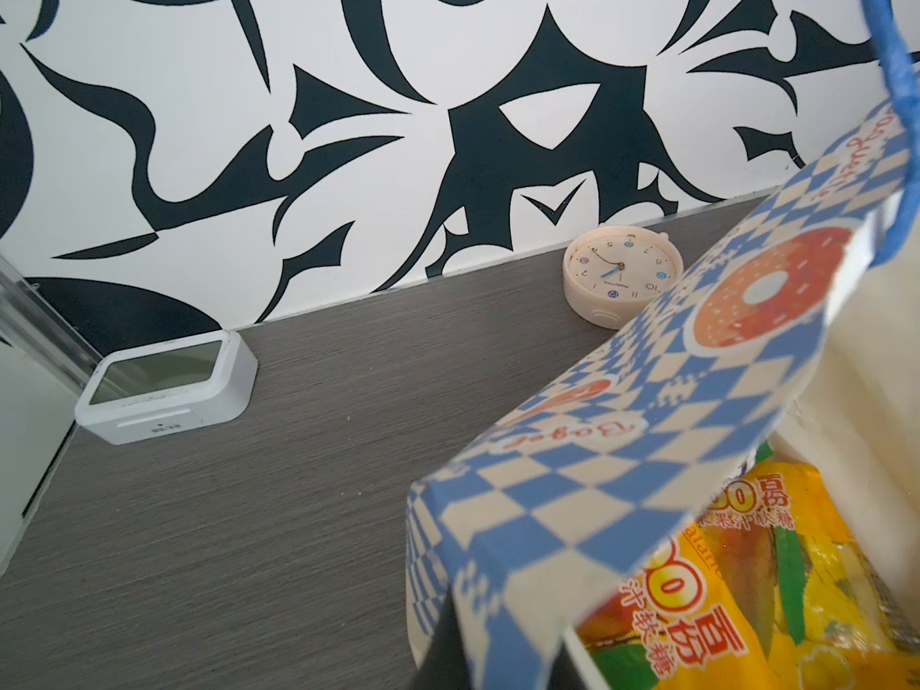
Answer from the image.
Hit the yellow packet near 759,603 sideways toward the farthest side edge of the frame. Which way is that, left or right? Left.
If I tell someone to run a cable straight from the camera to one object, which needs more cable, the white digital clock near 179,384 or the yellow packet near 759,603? The white digital clock.
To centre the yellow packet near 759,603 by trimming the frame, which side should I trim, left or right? Left.
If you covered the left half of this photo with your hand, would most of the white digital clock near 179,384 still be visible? No.
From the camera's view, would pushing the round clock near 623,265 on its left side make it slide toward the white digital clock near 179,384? No.
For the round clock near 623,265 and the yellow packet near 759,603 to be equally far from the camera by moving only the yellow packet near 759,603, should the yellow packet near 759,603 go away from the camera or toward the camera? Away from the camera.
